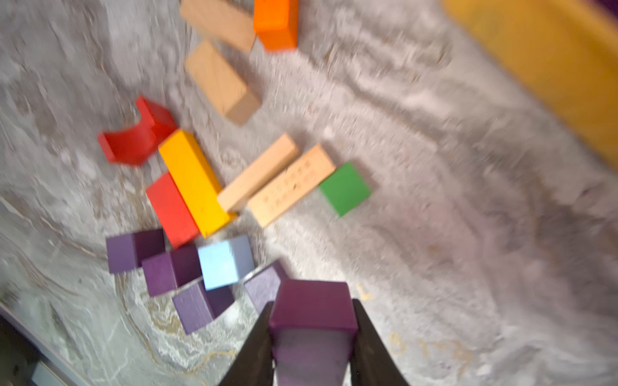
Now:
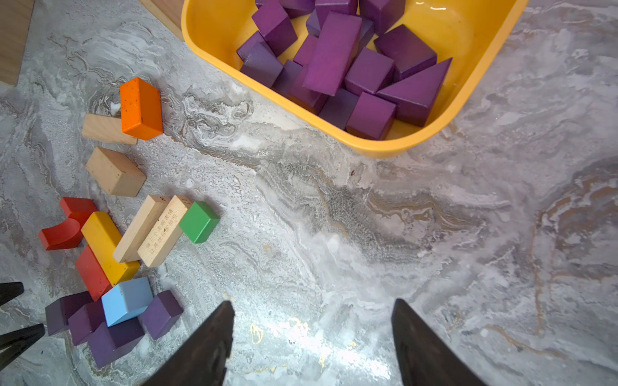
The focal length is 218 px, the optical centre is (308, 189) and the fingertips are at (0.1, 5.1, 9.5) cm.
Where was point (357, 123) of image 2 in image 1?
out of view
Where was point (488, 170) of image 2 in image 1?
out of view
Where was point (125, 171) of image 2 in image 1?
[247, 88]
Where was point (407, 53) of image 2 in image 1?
out of view
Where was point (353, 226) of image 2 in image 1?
[567, 259]
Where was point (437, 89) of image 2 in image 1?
out of view
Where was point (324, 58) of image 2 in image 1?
out of view
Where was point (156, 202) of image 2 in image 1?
[294, 148]
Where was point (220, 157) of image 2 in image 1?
[382, 111]
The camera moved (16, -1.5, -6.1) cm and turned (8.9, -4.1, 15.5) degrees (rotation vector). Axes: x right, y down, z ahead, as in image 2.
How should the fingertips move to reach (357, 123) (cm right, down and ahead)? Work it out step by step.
In image 1: out of view, so can't triangulate
Depth by eye ≈ 17.2 cm
Right of the camera ≈ 3.9 cm
Down from the camera ≈ -4.8 cm
Offset = (right, down, depth) − fingertips = (3.9, -4.8, 17.2) − (0.1, 5.1, 9.5) = (3.8, -9.9, 7.7) cm
Between the fingers? no
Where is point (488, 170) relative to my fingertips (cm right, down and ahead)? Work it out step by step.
In image 1: out of view, so can't triangulate
Depth by eye ≈ 17.1 cm
Right of the camera = (x − centre x) × depth / focal length = (488 − 308) × 17.1 / 218 = 14.1 cm
Down from the camera = (y − centre y) × depth / focal length = (170 − 189) × 17.1 / 218 = -1.5 cm
Offset = (right, down, depth) − fingertips = (14.1, -1.5, 17.1) − (0.1, 5.1, 9.5) = (14.0, -6.6, 7.6) cm
Between the fingers? no
